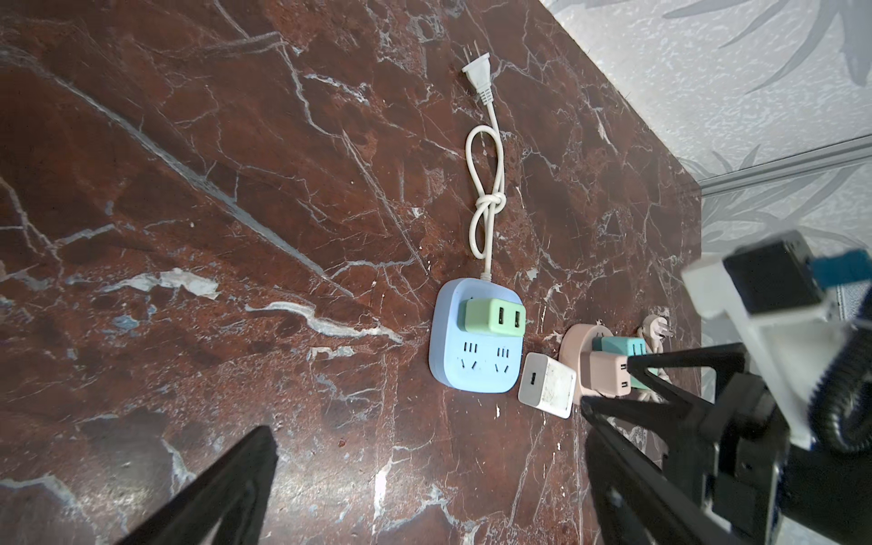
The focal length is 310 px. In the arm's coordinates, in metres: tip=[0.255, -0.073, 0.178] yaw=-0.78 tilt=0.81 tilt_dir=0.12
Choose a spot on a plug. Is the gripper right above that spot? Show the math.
Plug: at (495, 316)
Going straight down, the gripper lands at: (309, 370)
Gap right in the image ≈ 0.122 m
Gap up in the image ≈ 0.038 m
Image right, in the arm's axes = (cos(yaw), sin(yaw)) = (cos(-0.78), sin(-0.78)) = (0.711, -0.703)
Image up, in the arm's axes = (-sin(yaw), cos(yaw)) = (0.703, 0.711)
Move = gap right × image right + gap up × image up = 0.122 × (0.711, -0.703) + 0.038 × (0.703, 0.711) = (0.113, -0.059) m
Target = tip + move = (0.255, -0.073) + (0.113, -0.059) = (0.368, -0.132) m
Length of the move = √(0.113² + (-0.059)²) = 0.127 m
Lined up (within 0.02 m)? 0.127 ≥ 0.02, so no
